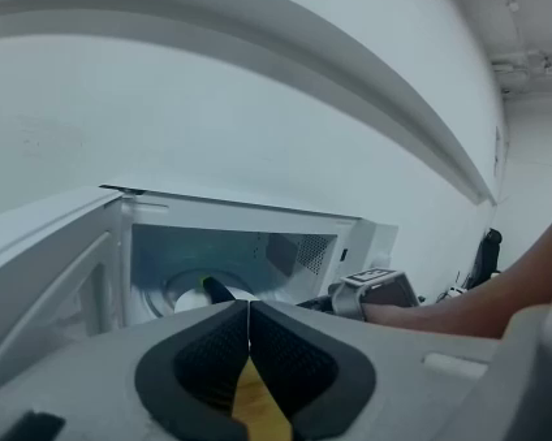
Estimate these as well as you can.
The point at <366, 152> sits 30.0 inches from the camera.
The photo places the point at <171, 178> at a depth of 18.6 inches.
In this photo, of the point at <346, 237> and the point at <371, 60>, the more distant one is the point at <371, 60>.
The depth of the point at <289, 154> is 24.1 inches.
